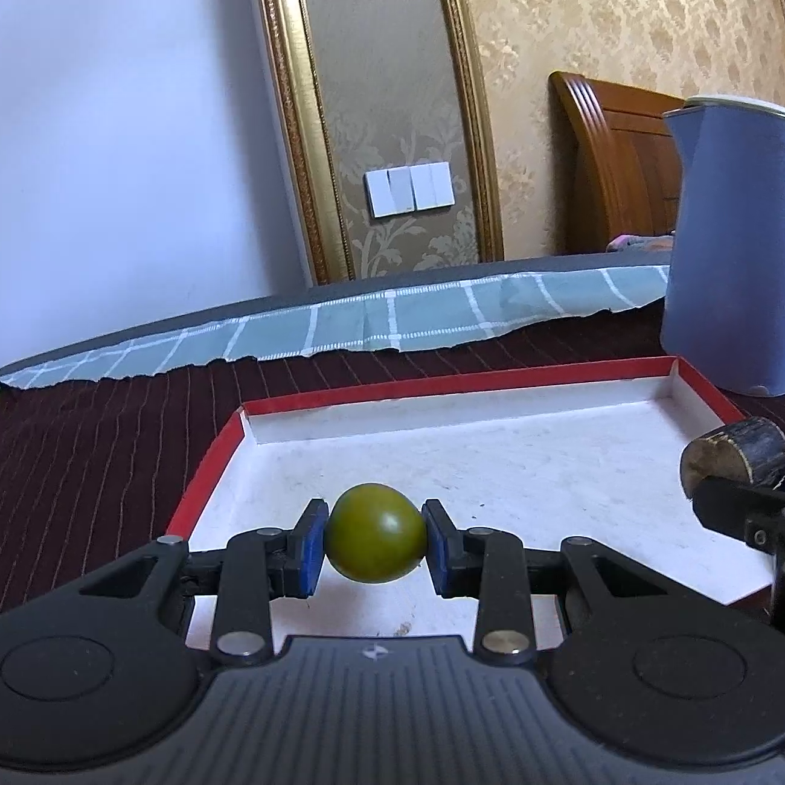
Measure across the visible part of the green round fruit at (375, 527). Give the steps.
Actual size ≈ 3.1 cm
Opposite edges: (375, 483), (375, 583)
Size in pixels = 583 - 483 = 100 px
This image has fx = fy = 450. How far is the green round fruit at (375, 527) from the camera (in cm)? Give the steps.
Distance = focal length * actual size / size in pixels = 450 * 3.1 / 100 = 13.9 cm
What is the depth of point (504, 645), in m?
0.059
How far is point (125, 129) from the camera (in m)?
0.653
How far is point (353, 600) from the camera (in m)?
0.198
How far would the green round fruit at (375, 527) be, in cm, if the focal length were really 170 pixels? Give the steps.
Distance = focal length * actual size / size in pixels = 170 * 3.1 / 100 = 5.3 cm
